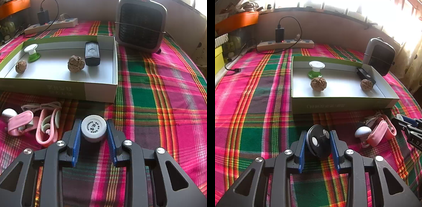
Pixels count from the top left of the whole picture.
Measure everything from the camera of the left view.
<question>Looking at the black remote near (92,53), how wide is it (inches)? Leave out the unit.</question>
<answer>1.0</answer>
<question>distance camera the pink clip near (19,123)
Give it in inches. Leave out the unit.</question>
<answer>4.2</answer>
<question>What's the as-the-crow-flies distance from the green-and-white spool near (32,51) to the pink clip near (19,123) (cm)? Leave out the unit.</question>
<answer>17.0</answer>
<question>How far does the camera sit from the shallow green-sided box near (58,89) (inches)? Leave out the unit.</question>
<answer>5.5</answer>
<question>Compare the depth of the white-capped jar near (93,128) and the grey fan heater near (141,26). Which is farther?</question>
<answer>grey fan heater</answer>
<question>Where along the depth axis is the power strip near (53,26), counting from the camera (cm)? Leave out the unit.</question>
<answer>37.6</answer>
